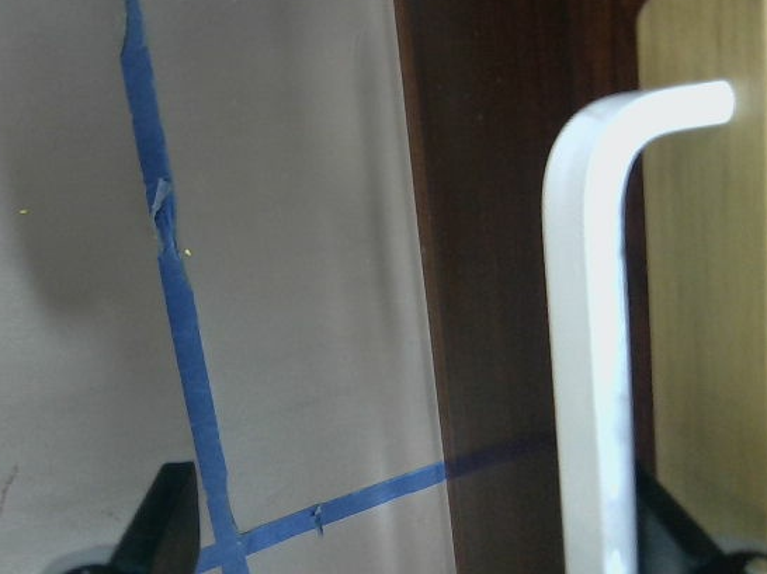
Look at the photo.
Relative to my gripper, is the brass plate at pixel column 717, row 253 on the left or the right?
It's right for the brass plate at pixel column 717, row 253.
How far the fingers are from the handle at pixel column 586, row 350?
My estimate: 0.065 m.
